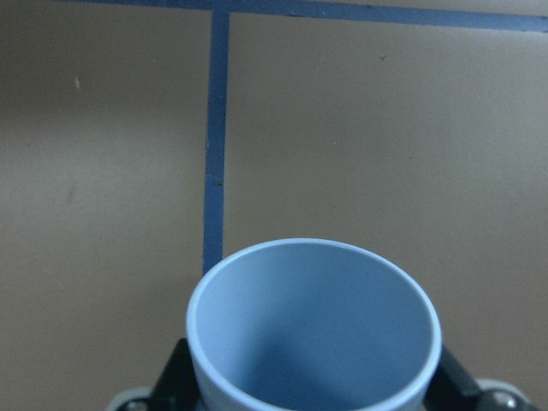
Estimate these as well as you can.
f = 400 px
Measured from the camera, the spot at pixel column 199, row 174 is 21 centimeters away.
The depth of the spot at pixel column 300, row 149 is 21 centimeters.
The image puts the spot at pixel column 113, row 350 at a depth of 20 centimeters.
The spot at pixel column 322, row 121 lies at roughly 22 centimeters from the camera.
Between the spot at pixel column 119, row 129 and the spot at pixel column 211, row 170, the distance is 5 centimeters.
Seen from the camera, the spot at pixel column 223, row 21 lies at a depth of 22 centimeters.
A straight line from the spot at pixel column 322, row 121 to the spot at pixel column 113, row 350 would be 16 centimeters long.
